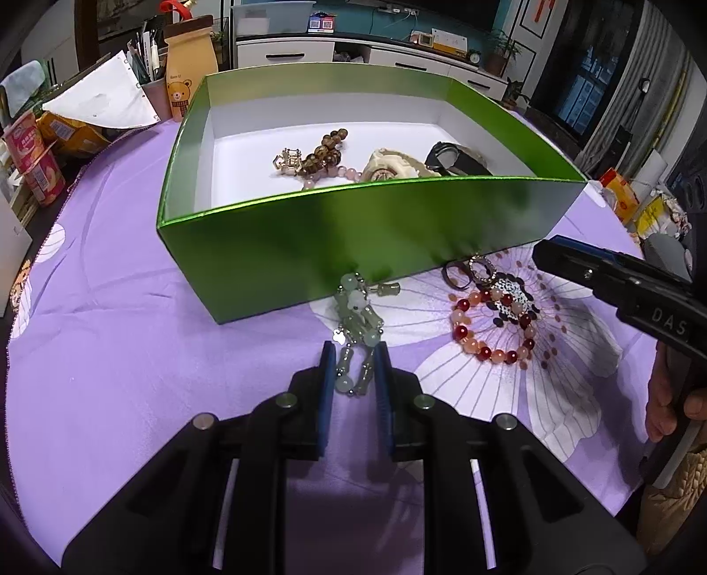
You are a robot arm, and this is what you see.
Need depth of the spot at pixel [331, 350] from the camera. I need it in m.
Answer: 0.117 meters
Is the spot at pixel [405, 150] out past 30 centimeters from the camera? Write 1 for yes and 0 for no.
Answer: 0
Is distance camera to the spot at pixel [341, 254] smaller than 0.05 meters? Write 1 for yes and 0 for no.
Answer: 0
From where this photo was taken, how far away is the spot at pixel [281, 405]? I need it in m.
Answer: 0.076 meters
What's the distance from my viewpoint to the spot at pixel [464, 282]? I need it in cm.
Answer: 16.5 centimeters
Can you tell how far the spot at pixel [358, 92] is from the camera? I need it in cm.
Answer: 23.2 centimeters
